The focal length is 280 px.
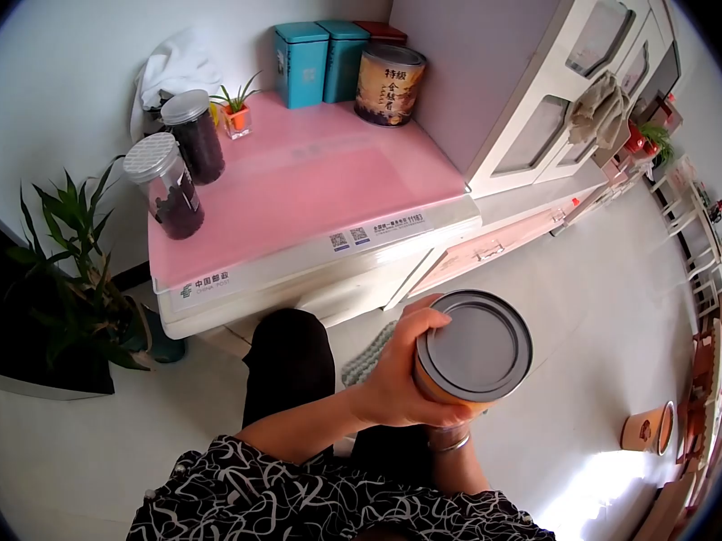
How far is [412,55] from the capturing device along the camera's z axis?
1.114 feet

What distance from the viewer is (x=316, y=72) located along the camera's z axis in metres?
0.35

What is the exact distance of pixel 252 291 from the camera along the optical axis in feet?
0.89

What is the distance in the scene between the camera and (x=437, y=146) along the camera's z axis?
1.333ft

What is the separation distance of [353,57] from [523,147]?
0.31 meters

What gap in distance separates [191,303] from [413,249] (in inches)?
10.63

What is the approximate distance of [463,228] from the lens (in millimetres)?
374

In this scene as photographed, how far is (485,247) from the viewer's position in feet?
2.18

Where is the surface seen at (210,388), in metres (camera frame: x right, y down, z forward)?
(-0.444, 0.353, 0.682)

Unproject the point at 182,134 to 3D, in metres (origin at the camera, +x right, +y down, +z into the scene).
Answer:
(-0.198, -0.155, 0.236)

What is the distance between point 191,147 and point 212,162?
44 millimetres

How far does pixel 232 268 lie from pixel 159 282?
0.09 meters

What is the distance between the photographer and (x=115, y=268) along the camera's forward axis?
57.4cm

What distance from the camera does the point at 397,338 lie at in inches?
8.08

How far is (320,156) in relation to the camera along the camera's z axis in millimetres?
350

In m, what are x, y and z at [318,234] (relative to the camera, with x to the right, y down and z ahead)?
(-0.048, -0.040, 0.307)

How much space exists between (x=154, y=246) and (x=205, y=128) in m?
0.15
